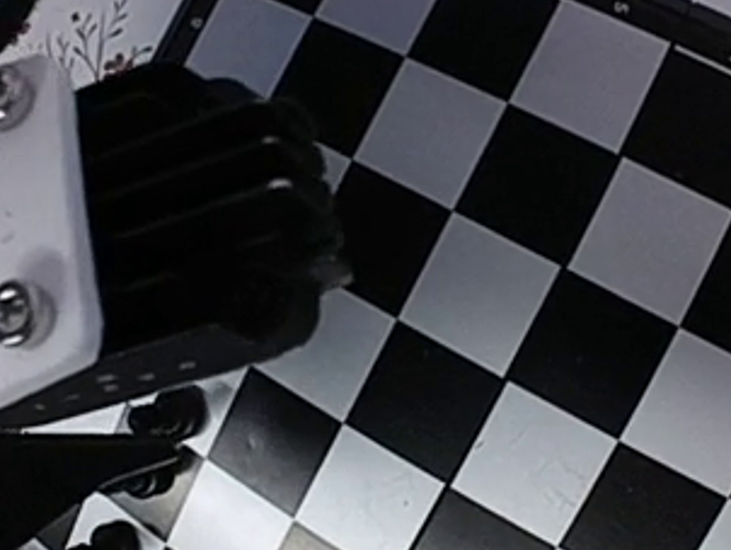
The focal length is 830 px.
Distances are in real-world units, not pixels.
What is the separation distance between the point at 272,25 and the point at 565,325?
119 mm

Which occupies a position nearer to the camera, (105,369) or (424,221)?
(105,369)

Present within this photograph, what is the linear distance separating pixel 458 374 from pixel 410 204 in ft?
0.15

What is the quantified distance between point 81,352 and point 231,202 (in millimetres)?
21

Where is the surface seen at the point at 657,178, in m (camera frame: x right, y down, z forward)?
(0.072, -0.024, 0.194)

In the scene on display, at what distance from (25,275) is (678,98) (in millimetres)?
167

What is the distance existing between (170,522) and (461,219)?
0.404 ft

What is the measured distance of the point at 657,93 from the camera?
0.20 m

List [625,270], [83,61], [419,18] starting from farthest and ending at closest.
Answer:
[83,61] → [419,18] → [625,270]

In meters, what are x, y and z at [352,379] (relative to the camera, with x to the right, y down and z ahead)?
(-0.004, 0.027, 0.218)

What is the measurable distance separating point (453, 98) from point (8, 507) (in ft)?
0.48

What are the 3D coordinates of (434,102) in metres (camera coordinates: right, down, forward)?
(0.018, -0.045, 0.215)

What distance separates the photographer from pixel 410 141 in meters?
0.22

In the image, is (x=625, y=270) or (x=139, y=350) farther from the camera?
(x=625, y=270)

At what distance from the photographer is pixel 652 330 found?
0.632 ft

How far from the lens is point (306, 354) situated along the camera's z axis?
0.730ft

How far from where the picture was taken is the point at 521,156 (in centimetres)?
20.6

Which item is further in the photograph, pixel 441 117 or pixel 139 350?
pixel 441 117

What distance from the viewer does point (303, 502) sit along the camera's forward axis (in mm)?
221

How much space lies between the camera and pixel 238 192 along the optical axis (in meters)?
0.09

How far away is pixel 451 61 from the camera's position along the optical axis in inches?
8.42

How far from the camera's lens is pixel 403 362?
0.700 feet

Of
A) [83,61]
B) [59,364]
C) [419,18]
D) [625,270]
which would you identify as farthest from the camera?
[83,61]
